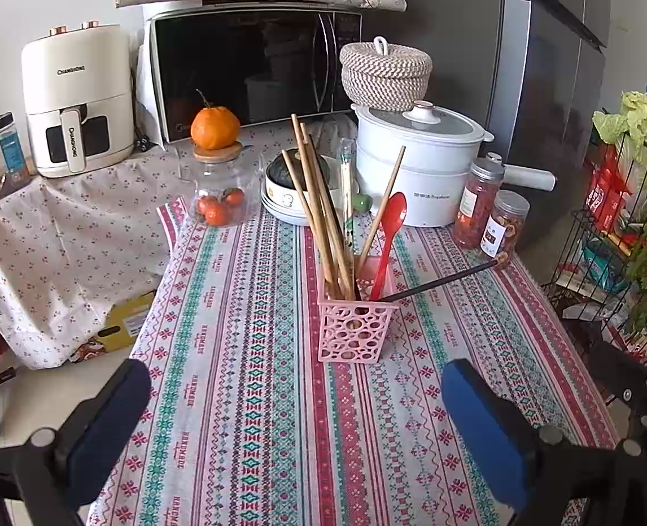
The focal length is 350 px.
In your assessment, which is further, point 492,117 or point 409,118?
point 492,117

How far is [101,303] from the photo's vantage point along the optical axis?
597 millimetres

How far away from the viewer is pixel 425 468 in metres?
0.278

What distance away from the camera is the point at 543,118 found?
0.685 meters

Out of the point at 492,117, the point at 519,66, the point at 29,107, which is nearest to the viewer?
the point at 29,107

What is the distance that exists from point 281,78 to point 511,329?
60.9cm

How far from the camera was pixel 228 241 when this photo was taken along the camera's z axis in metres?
0.535

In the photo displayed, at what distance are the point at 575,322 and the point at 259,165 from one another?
0.684 meters

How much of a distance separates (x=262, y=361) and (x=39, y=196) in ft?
1.770

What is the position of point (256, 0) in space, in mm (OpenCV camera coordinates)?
(-113, -485, 498)

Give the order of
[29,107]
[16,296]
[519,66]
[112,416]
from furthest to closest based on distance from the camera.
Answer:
[519,66]
[16,296]
[29,107]
[112,416]

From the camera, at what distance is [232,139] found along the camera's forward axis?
0.523m

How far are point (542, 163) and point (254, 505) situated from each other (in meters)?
1.008

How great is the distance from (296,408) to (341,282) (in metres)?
0.136

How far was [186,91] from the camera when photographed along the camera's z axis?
0.530m

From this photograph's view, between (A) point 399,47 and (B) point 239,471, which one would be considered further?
(A) point 399,47

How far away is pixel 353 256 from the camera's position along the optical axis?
352 millimetres

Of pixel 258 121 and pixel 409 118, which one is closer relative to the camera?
pixel 409 118

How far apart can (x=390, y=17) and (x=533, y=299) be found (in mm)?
770

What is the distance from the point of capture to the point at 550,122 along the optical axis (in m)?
0.722

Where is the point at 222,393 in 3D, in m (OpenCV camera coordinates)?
(-0.104, 0.137, 0.335)

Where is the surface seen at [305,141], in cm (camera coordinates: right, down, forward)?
(-1.6, -11.3, 31.1)

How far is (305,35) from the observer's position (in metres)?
0.591
